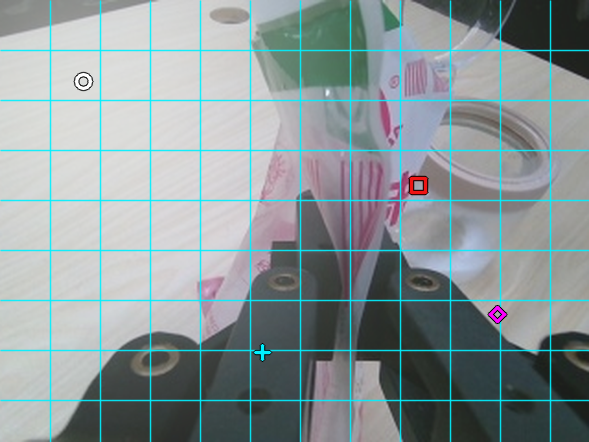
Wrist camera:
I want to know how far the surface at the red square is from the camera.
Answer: about 212 millimetres
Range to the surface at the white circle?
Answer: about 376 millimetres
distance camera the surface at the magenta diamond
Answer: about 247 millimetres
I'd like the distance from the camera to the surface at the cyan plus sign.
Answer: about 58 millimetres
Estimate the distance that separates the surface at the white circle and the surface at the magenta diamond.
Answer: about 399 millimetres
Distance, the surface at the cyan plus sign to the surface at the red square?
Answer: about 173 millimetres
